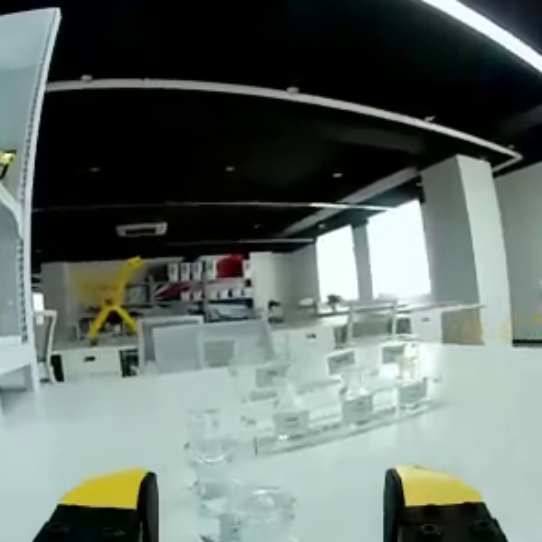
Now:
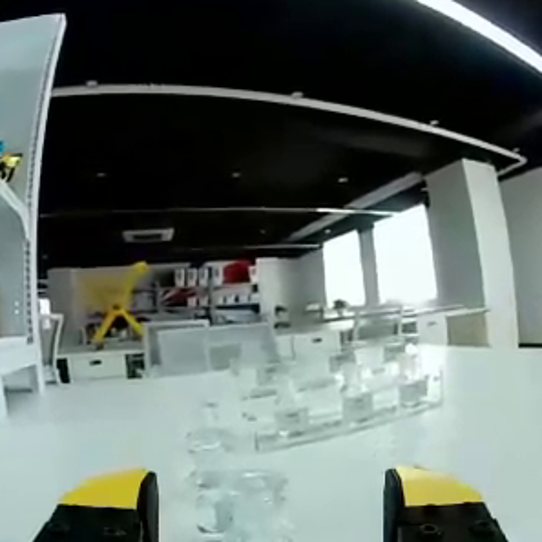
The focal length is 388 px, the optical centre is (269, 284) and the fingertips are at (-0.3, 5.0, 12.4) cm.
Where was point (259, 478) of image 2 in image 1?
[267, 496]
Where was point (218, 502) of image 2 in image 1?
[222, 515]
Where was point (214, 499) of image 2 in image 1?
[218, 510]
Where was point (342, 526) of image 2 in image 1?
[345, 534]
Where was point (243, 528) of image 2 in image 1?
out of view
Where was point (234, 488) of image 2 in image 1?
[242, 507]
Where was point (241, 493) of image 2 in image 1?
[250, 513]
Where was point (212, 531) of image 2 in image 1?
[216, 541]
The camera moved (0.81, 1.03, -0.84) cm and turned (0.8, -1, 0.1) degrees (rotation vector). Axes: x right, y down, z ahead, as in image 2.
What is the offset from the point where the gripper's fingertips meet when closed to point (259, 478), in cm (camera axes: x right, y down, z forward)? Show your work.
Same point in image 1: (267, 496)
Lens distortion: too large to triangulate
Depth by eye ≈ 20.7 cm
Right of the camera ≈ -0.6 cm
Down from the camera ≈ 11.4 cm
Offset = (right, down, depth) − fingertips = (-0.6, 11.4, 20.7) − (-0.3, 5.0, 12.4) = (-0.3, 6.4, 8.3) cm
Would closing now pinch that exact spot? no
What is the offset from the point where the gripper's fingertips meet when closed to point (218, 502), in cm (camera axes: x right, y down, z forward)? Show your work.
Same point in image 1: (222, 515)
Lens distortion: too large to triangulate
Depth by eye ≈ 27.5 cm
Right of the camera ≈ -4.1 cm
Down from the camera ≈ 17.6 cm
Offset = (right, down, depth) − fingertips = (-4.1, 17.6, 27.5) − (-0.3, 5.0, 12.4) = (-3.8, 12.6, 15.1) cm
Would closing now pinch that exact spot? no
